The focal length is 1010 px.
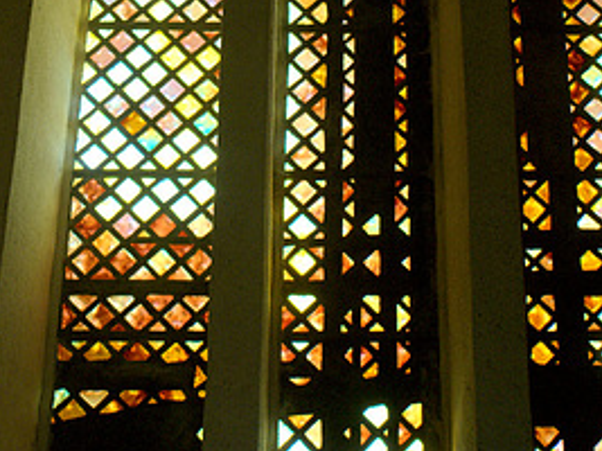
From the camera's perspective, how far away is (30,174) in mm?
2600

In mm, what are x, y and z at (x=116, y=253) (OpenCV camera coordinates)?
(-530, 79, 2987)

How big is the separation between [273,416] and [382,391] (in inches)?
12.2

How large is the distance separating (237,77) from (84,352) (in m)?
0.96

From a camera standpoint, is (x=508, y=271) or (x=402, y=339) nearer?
(x=508, y=271)

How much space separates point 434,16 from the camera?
3.08 m

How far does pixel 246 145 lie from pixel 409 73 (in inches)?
34.7

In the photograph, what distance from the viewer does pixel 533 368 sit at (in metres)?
2.86

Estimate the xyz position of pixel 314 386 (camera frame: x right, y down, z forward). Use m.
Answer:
(0.04, 0.45, 2.84)

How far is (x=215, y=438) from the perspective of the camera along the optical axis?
226 centimetres

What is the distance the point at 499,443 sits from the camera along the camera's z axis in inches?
87.5

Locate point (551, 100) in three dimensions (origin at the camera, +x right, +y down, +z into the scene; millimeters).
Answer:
(781, -390, 3077)

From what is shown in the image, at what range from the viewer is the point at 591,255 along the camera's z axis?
293 cm

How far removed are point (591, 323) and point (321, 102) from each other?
105cm

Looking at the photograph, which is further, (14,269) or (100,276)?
(100,276)

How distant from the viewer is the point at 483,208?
235 centimetres

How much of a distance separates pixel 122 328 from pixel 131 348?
2.6 inches

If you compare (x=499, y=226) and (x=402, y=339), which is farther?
(x=402, y=339)

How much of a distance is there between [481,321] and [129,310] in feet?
3.65

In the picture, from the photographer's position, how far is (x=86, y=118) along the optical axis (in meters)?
3.09

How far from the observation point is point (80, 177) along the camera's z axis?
120 inches
